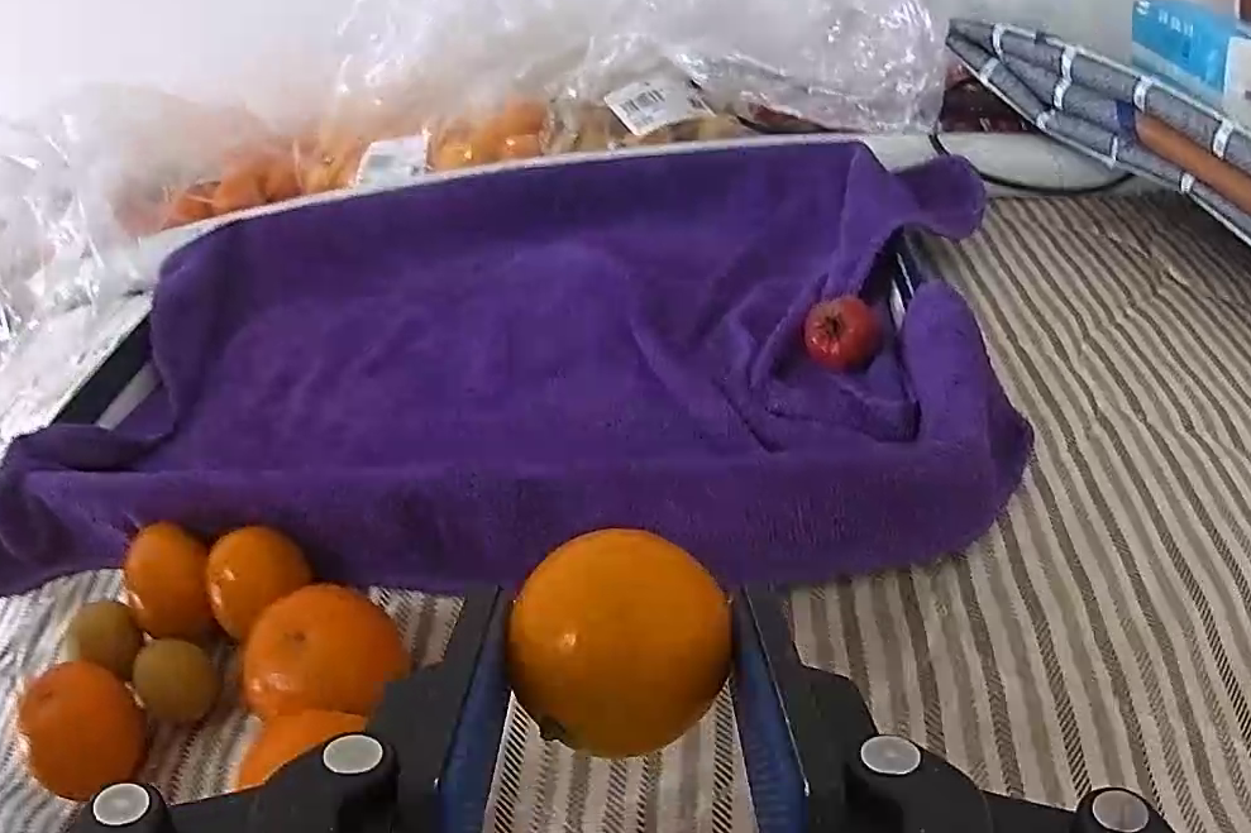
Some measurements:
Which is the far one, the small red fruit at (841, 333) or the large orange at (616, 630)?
It's the small red fruit.

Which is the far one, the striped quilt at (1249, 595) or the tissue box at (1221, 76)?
It's the tissue box.

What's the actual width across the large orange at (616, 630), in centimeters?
My estimate is 3.2 centimeters.

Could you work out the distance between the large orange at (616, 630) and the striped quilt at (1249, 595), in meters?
The distance is about 0.176 meters.

